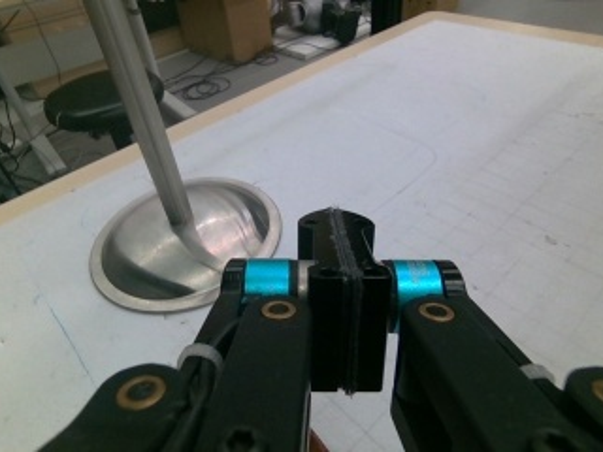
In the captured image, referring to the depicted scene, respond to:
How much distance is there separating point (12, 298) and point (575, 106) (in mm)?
541

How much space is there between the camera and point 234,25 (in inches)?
86.87

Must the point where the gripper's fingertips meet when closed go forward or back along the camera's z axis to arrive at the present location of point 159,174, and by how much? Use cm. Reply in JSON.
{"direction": "forward", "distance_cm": 16.2}

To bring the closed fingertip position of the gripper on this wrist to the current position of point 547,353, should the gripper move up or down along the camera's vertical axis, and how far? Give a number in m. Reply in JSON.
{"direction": "down", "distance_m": 0.063}

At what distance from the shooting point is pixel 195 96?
2.05 meters

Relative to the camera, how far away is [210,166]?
1.302ft

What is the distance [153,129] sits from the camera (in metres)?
0.26

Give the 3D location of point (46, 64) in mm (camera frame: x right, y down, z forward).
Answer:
(-1037, -655, 1624)

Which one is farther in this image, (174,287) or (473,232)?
(473,232)

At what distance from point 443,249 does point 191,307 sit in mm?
178

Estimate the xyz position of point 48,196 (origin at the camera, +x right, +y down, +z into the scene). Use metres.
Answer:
(-0.241, -0.028, 0.381)

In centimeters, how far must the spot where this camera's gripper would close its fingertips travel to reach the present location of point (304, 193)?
24.1

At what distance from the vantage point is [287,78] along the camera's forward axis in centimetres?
54.8

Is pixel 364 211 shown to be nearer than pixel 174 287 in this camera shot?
No

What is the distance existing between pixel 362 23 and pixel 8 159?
2.11 m

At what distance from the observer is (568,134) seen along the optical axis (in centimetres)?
38.9

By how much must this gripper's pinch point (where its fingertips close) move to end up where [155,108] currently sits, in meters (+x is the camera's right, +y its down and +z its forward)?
(-0.097, -0.080, 0.136)

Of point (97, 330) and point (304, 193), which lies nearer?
point (97, 330)

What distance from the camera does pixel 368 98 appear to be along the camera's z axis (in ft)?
1.56

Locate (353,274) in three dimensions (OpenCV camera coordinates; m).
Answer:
(0.009, 0.009, 0.075)

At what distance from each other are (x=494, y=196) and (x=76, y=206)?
1.182 ft

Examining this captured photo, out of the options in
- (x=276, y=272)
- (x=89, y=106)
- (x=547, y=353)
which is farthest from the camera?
(x=89, y=106)

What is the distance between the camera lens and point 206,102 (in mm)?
1990

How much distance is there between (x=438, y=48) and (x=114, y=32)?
19.29 inches

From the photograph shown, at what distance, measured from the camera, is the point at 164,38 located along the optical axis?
2.50 meters

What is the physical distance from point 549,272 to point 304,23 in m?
2.50

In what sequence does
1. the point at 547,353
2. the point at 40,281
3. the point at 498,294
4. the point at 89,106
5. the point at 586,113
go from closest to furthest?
the point at 547,353 → the point at 498,294 → the point at 40,281 → the point at 586,113 → the point at 89,106
